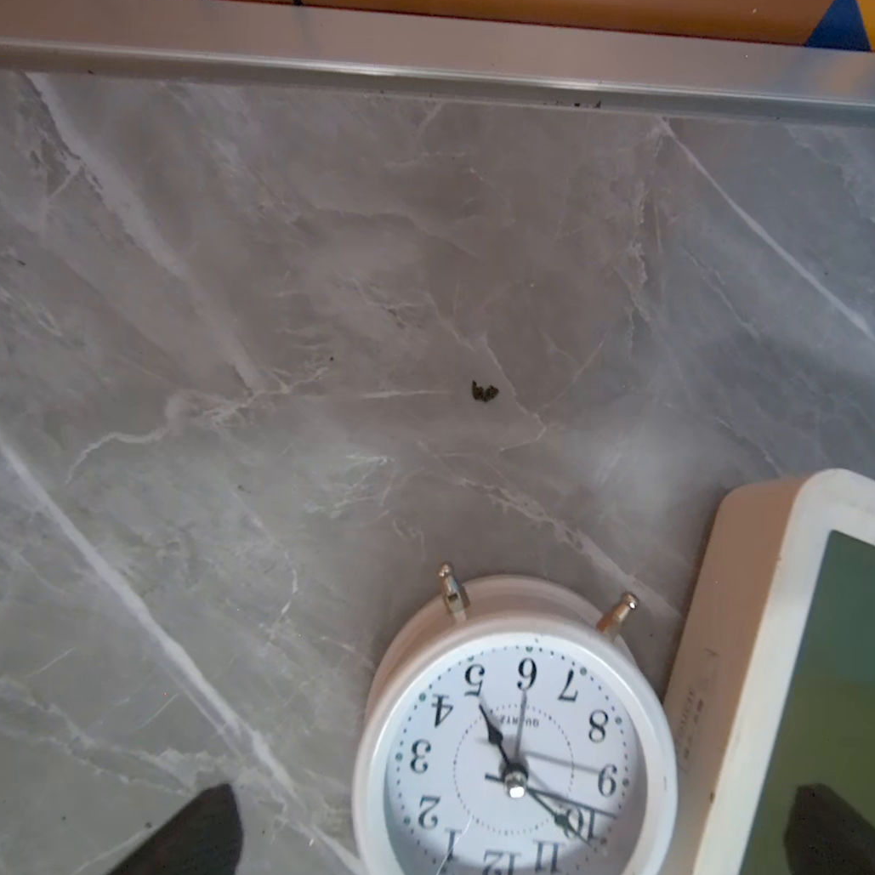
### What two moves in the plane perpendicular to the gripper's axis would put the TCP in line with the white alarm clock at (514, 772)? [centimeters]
left: 0.2; down: 3.9

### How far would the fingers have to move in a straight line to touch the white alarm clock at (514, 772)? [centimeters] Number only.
5.6

